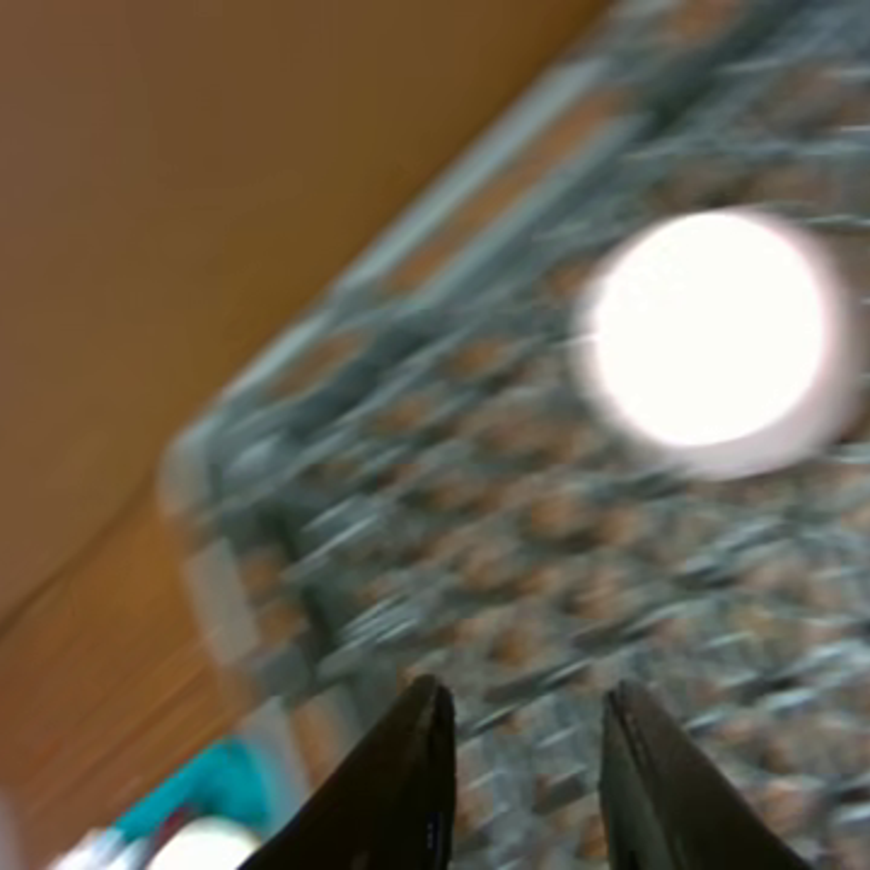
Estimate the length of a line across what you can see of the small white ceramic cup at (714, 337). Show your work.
Physical size ~ 11.4 cm
Edges: (684, 215), (749, 476)
Size in pixels = sqrt((749 - 684)**2 + (476 - 215)**2) = 269 px
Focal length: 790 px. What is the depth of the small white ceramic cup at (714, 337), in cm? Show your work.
Depth = focal length * physical size / size in pixels = 790 * 11.4 / 269 = 33.5 cm
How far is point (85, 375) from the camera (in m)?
0.523
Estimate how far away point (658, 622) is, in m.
0.401
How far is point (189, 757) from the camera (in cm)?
57.1
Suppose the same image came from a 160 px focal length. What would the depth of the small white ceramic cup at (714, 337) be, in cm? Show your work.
Depth = focal length * physical size / size in pixels = 160 * 11.4 / 269 = 6.8 cm
